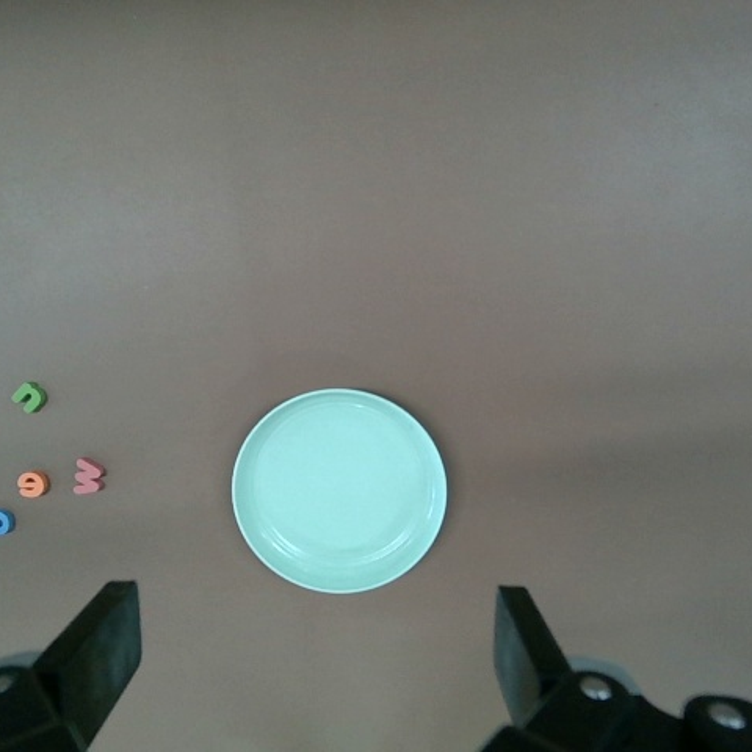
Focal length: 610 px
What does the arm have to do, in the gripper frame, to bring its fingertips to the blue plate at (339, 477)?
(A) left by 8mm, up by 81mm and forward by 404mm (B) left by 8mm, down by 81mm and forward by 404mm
(B) left by 8mm, down by 81mm and forward by 404mm

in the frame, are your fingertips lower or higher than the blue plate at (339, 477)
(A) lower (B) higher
(A) lower

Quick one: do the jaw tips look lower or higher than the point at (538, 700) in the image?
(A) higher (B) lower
(A) higher

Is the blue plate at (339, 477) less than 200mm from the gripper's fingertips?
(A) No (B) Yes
(A) No

